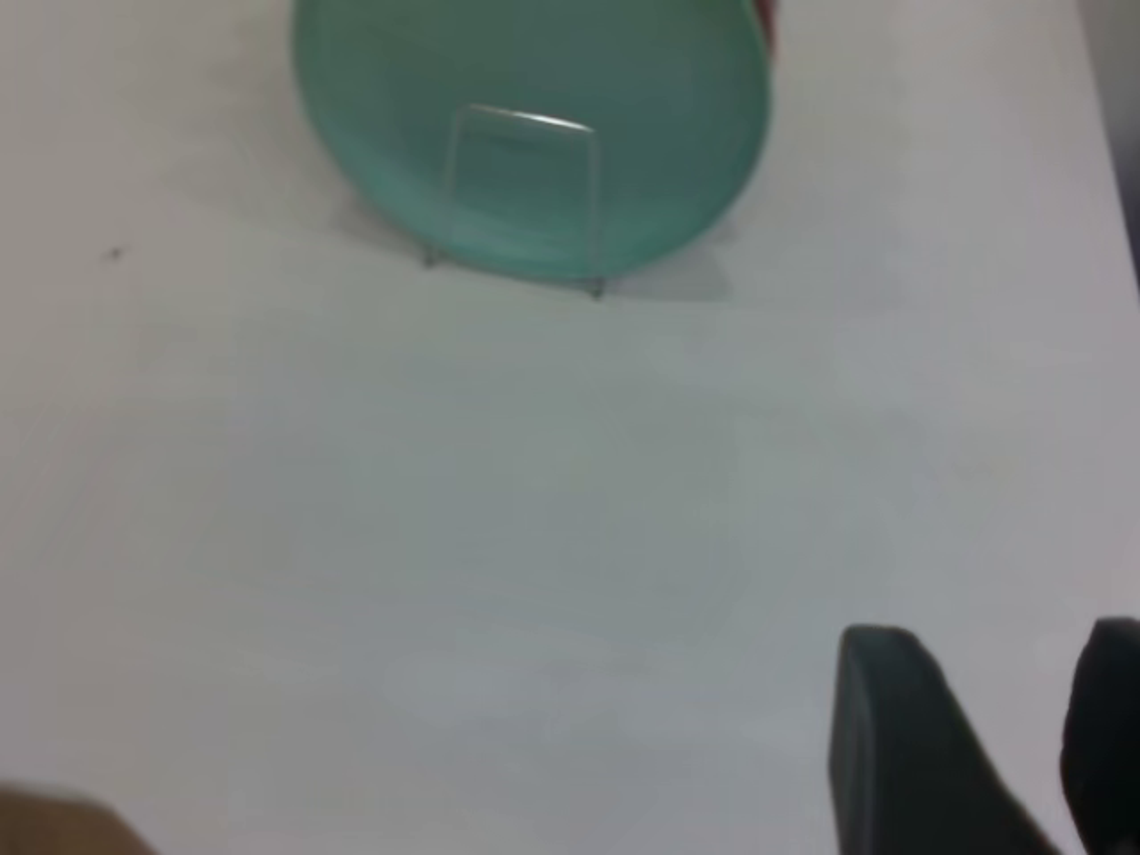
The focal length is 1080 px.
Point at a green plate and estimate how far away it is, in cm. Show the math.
Location: (663, 79)
Endpoints: (325, 139), (763, 139)
Apparent size = 763 - 325 = 438 px
Real size ≈ 20.8 cm
Depth = focal length · real size / apparent size = 1080 · 20.8 / 438 = 51.3 cm
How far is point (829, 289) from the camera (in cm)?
55.4
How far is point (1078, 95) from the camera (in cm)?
64.8
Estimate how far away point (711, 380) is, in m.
0.52
